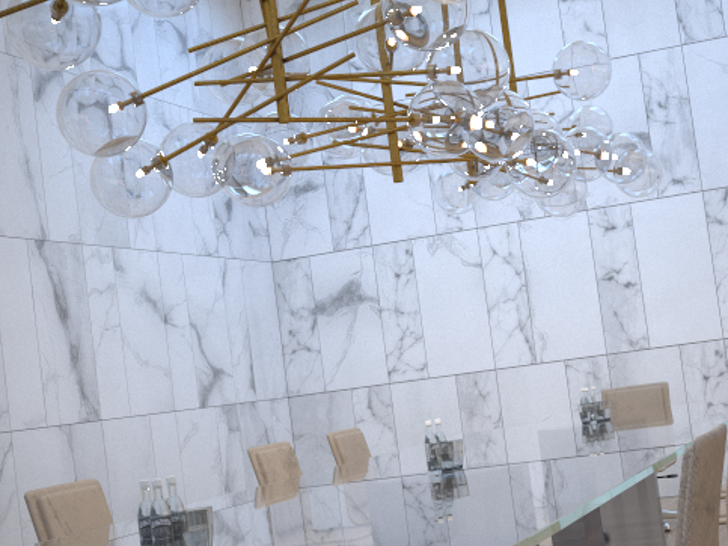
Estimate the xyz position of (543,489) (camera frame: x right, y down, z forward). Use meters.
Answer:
(0.55, 0.66, 4.04)

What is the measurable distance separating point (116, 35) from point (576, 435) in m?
5.43

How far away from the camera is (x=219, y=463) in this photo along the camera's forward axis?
36.1ft

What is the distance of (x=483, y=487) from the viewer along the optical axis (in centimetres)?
441

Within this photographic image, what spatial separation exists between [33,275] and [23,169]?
0.71 m

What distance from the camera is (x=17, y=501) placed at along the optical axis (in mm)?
8612

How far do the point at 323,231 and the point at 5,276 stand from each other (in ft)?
13.0

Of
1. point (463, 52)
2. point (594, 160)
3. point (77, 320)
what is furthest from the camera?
point (77, 320)

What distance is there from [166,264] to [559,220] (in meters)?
3.33

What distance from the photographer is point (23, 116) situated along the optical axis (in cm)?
929

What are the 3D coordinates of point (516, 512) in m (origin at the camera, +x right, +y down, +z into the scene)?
(0.40, 0.63, 3.50)

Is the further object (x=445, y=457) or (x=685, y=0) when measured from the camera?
(x=685, y=0)

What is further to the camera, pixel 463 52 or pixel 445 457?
pixel 445 457

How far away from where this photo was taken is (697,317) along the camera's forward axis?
10959 millimetres

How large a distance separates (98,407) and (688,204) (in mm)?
5018

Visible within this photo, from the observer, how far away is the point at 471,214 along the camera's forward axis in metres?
11.7

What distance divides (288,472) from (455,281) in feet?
15.8

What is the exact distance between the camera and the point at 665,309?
11.1m

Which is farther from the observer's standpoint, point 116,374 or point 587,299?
point 587,299

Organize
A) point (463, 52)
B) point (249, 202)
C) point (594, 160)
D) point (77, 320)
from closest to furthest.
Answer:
point (463, 52), point (249, 202), point (594, 160), point (77, 320)

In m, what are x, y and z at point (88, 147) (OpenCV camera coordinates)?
(-0.88, -0.40, 4.41)

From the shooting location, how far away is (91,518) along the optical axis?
5.54m

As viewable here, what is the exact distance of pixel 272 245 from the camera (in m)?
12.5
